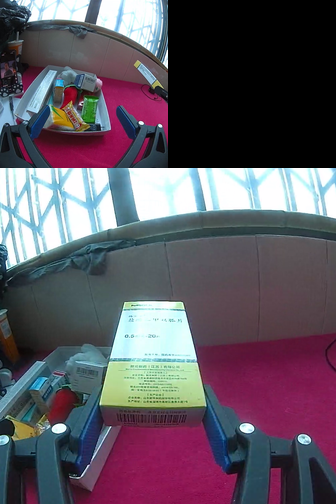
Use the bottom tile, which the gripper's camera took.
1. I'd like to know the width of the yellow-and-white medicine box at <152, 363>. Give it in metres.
0.05
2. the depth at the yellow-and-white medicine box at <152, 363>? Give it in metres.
0.12
